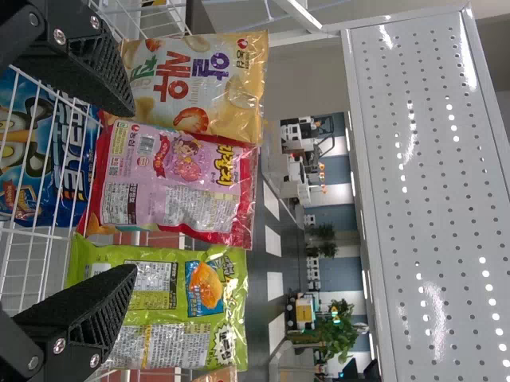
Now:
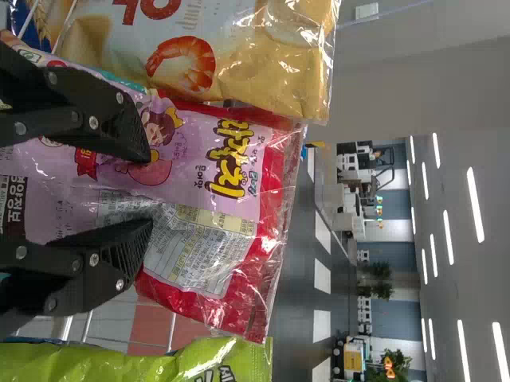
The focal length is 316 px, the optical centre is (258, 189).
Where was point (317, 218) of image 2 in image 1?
[265, 188]
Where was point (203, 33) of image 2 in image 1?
[201, 105]
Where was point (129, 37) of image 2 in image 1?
[164, 107]
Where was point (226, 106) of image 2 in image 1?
[213, 138]
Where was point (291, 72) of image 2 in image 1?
[244, 121]
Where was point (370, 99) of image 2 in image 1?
[304, 82]
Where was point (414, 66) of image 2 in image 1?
[338, 54]
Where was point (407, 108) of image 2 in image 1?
[335, 89]
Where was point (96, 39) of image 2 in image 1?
[146, 107]
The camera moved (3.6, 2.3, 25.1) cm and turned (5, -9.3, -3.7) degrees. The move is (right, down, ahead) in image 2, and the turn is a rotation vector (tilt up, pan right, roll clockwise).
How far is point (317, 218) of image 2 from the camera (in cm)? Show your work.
In image 1: (265, 188)
Lens distortion: small
Corrected for the turn = (265, 188) rotated by (-5, 9.3, 3.7) degrees = (316, 218)
Parallax in x = 316 − 317 = -1 px, too small to triangulate
Depth ≈ 579.8 cm
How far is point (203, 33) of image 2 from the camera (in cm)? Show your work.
In image 1: (201, 105)
Lens distortion: small
Corrected for the turn = (201, 105) rotated by (-5, 9.3, 3.7) degrees = (258, 133)
Parallax in y = 133 − 33 = 100 px
Pixels from centre = 133 − 189 = -56 px
Depth = (focal length × move down − pixels from centre × move ahead) ÷ parallax = (316 × 2.3 − (-56) × 25.1) ÷ 100 = (726.8 − (-1405.6)) ÷ 100 = 2132.4 ÷ 100 = 21.3 cm
